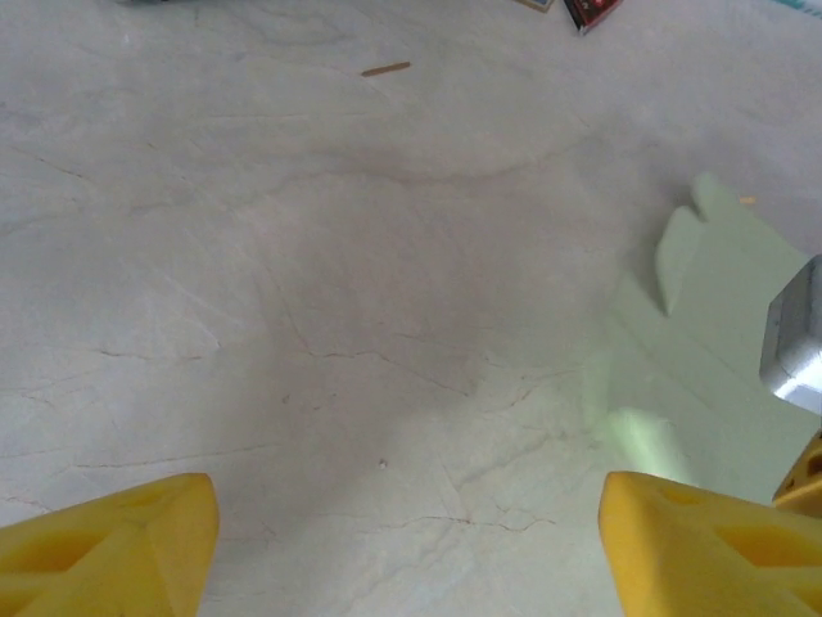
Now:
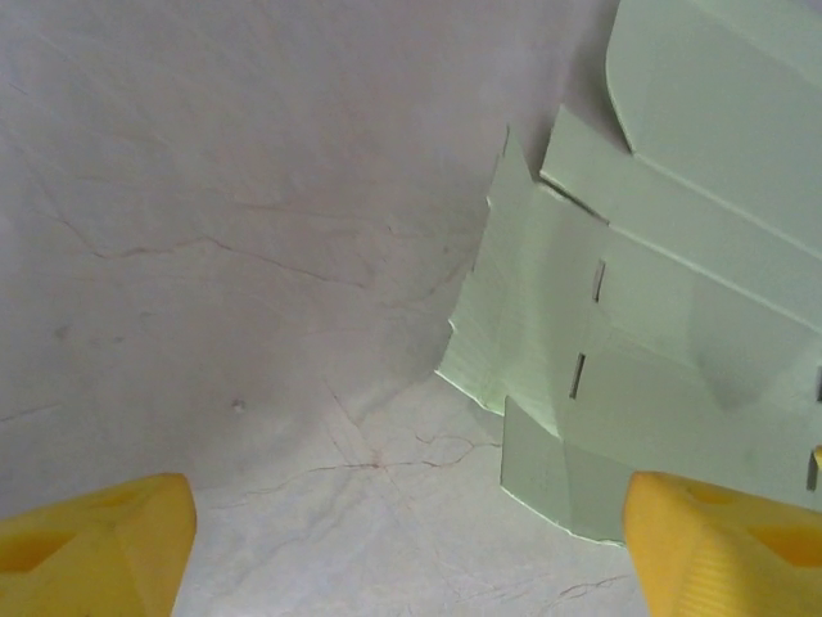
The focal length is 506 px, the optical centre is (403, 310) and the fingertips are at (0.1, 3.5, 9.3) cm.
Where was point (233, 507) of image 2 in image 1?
[372, 533]
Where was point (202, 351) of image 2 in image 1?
[364, 424]
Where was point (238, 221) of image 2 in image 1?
[393, 343]
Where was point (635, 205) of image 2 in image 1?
[668, 353]
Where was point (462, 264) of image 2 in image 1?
[533, 388]
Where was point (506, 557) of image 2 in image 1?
[555, 609]
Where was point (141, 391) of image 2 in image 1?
[326, 444]
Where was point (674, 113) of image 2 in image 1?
[700, 290]
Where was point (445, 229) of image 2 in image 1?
[524, 363]
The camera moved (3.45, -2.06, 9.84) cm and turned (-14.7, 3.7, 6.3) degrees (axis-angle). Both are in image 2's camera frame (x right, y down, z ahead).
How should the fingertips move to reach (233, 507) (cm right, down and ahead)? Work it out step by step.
Same point in image 1: (372, 533)
Lens distortion: small
Without the rotation = (372, 533) rotated by (14.7, -3.7, -6.3) degrees = (359, 395)
Disparity in x = 359 - 233 = 126 px
Pixels from centre = 359 - 403 = -44 px
Depth = (focal length × move right - pixels from centre × move ahead) / disparity = (506 × 3.45 - (-44) × 9.84) / 126 = (1745.7 - (-432.96)) / 126 = 2178.66 / 126 = 17.3 cm
Right of the camera = (x - centre x) × depth / focal length = (233 - 403) × 17.3 / 506 = -5.8 cm
Down from the camera = (y - centre y) × depth / focal length = (507 - 310) × 17.3 / 506 = 6.7 cm
Offset = (right, down, depth) - fingertips = (-5.8, 6.7, 17.3) - (0.1, 3.5, 9.3) = (-5.9, 3.2, 8.0) cm
Is that point where the fingertips would close? no
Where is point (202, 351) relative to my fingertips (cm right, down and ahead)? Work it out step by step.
Same point in image 1: (364, 424)
Lens distortion: small
Without the rotation = (364, 424) rotated by (14.7, -3.7, -6.3) degrees = (338, 298)
Disparity in x = 338 - 202 = 136 px
Pixels from centre = 338 - 403 = -65 px
Depth = (focal length × move right - pixels from centre × move ahead) / disparity = (506 × 3.45 - (-65) × 9.84) / 136 = (1745.7 - (-639.6)) / 136 = 2385.3 / 136 = 17.5 cm
Right of the camera = (x - centre x) × depth / focal length = (202 - 403) × 17.5 / 506 = -7.0 cm
Down from the camera = (y - centre y) × depth / focal length = (351 - 310) × 17.5 / 506 = 1.4 cm
Offset = (right, down, depth) - fingertips = (-7.0, 1.4, 17.5) - (0.1, 3.5, 9.3) = (-7.1, -2.1, 8.2) cm
Is that point where the fingertips would close? no
